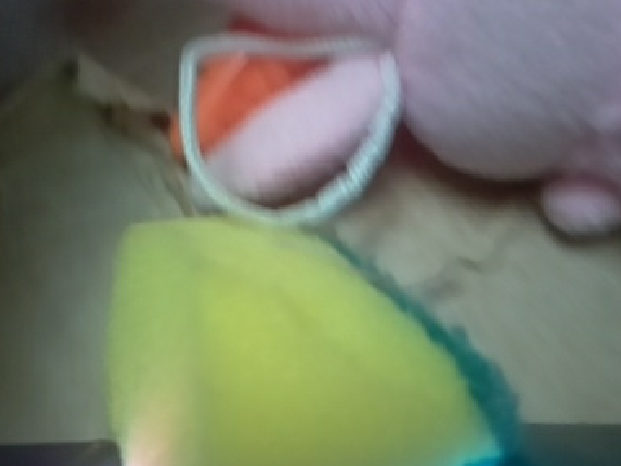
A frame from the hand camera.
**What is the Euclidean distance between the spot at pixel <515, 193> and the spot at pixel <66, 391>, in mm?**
Roughly 72 mm

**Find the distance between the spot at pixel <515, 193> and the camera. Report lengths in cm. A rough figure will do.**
Roughly 8 cm

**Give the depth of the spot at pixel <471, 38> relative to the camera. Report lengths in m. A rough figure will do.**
Roughly 0.06 m

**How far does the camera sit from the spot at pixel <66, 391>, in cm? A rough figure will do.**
Roughly 7 cm

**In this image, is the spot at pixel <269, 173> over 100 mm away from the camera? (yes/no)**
No

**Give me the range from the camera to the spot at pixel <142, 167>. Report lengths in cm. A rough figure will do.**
Roughly 8 cm

